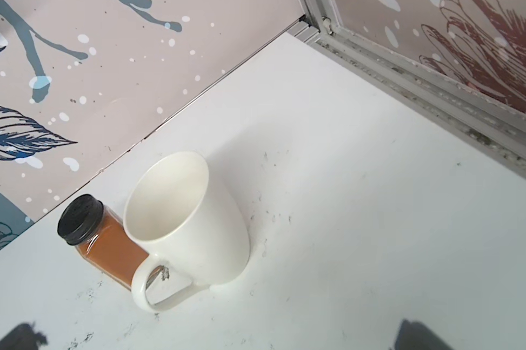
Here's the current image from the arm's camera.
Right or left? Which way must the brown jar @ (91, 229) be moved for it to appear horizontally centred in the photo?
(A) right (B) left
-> A
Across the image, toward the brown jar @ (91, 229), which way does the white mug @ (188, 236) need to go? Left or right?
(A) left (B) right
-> A
